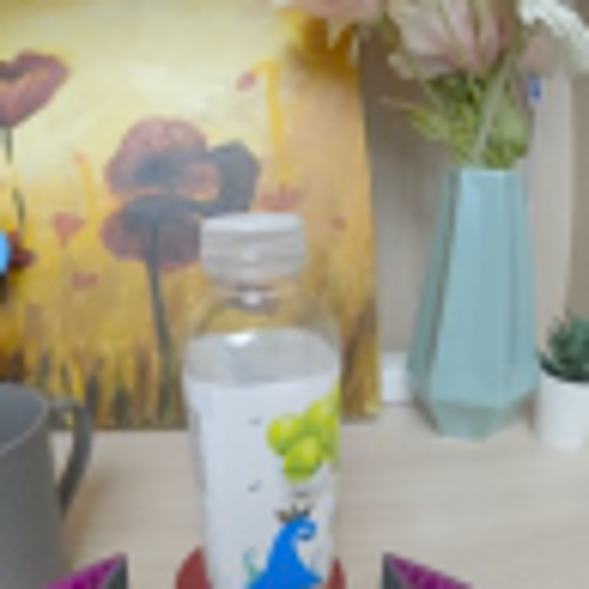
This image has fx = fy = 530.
How far away from the viewer does the surface at (276, 148) sit? -> 0.399m
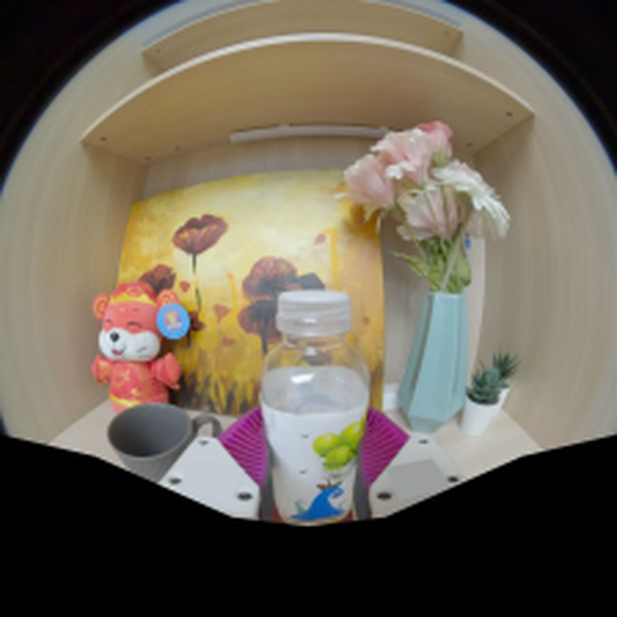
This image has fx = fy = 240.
How far away from the viewer does the surface at (505, 246) sit? -> 0.308m
